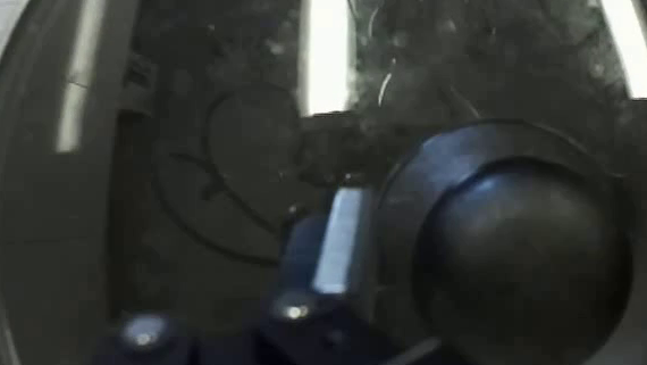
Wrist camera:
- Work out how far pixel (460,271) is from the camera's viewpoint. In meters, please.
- 0.174 m
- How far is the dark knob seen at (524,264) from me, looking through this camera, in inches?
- 6.8 in
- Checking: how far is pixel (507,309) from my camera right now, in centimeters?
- 17.4 cm
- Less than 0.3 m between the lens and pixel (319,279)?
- yes
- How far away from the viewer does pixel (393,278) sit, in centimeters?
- 18.0 cm
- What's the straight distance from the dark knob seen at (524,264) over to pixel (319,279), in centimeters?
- 6.1 cm
